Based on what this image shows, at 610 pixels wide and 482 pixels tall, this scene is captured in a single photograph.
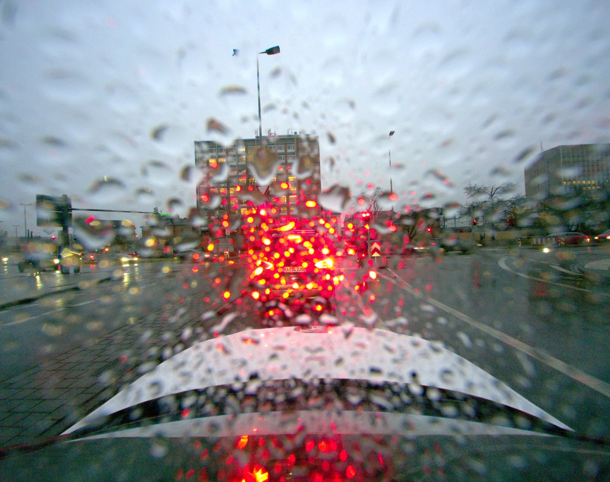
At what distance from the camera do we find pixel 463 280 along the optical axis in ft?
26.1

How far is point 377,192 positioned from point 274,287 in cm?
1236

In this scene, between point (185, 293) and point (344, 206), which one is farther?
point (344, 206)

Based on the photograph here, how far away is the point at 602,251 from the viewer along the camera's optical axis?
13672 millimetres

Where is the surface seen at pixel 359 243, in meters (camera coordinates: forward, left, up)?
(12.50, -2.72, -0.19)

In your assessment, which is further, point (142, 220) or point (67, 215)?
point (142, 220)

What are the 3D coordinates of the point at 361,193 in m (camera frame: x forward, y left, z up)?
(15.50, -3.53, 3.10)

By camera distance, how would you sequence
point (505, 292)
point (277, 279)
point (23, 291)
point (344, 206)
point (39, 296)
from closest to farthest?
point (277, 279) < point (505, 292) < point (39, 296) < point (23, 291) < point (344, 206)

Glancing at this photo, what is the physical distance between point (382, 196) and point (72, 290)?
16506 mm

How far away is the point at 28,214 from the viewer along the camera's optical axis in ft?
172

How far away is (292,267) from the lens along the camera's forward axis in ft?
15.8

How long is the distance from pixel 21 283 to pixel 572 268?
27.5m

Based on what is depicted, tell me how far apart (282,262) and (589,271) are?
11.8 meters

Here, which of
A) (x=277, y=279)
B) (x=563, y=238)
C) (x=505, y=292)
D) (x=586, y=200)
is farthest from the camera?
(x=586, y=200)

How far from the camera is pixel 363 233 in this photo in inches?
493

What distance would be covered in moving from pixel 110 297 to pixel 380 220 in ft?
38.6

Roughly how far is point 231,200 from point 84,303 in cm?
727

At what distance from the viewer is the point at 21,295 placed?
8.29 metres

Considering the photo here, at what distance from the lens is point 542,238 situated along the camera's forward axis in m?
22.0

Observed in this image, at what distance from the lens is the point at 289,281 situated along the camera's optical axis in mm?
4809

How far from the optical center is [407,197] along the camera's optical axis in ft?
38.8

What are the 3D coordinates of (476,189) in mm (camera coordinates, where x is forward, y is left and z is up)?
(45388, -33176, 9788)

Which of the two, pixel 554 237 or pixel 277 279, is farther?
pixel 554 237
